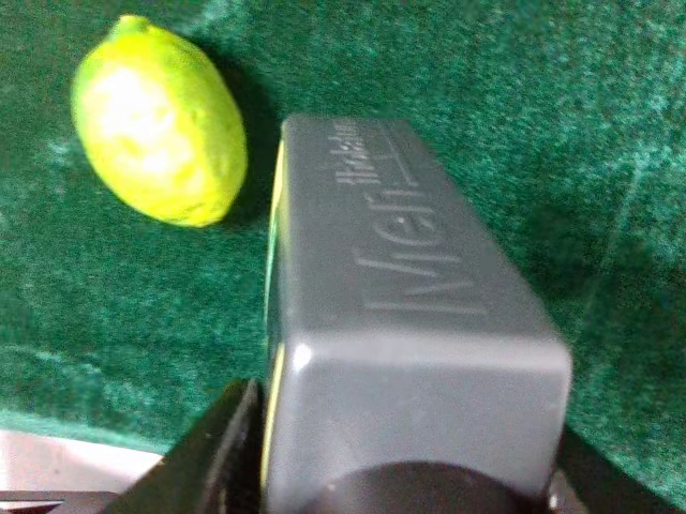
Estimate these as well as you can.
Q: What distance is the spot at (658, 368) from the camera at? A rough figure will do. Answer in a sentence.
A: In camera coordinates, the spot at (658, 368) has a depth of 32 cm.
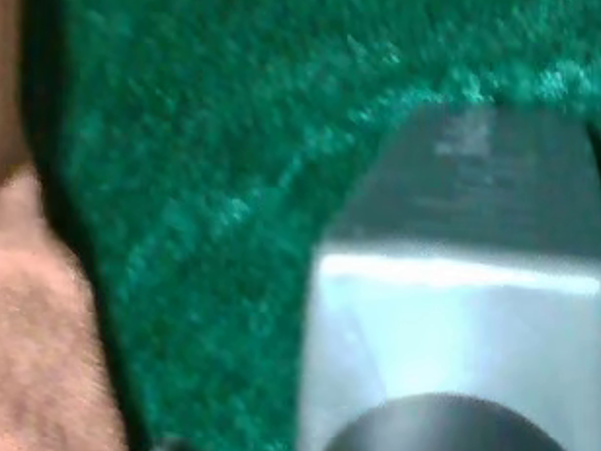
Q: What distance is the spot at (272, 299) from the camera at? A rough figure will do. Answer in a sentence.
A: In camera coordinates, the spot at (272, 299) has a depth of 23 cm.
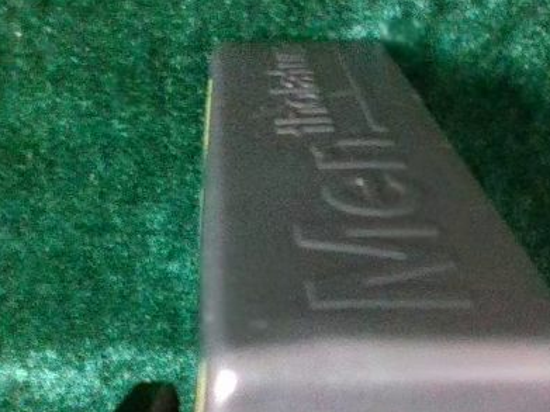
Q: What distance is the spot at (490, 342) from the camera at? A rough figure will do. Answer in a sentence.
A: In camera coordinates, the spot at (490, 342) has a depth of 8 cm.
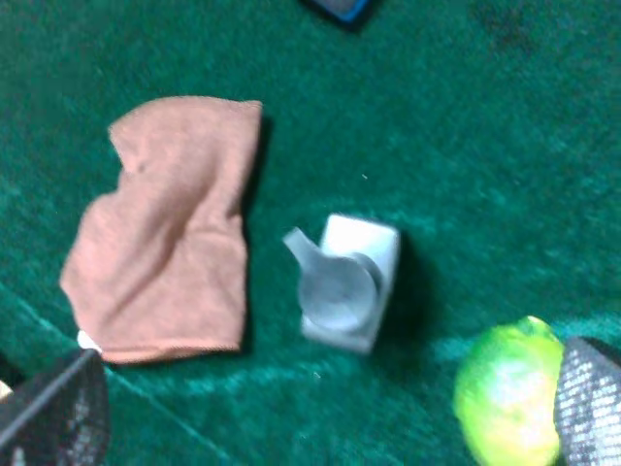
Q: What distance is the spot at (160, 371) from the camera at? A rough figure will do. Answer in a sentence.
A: In camera coordinates, the spot at (160, 371) has a depth of 39 cm.
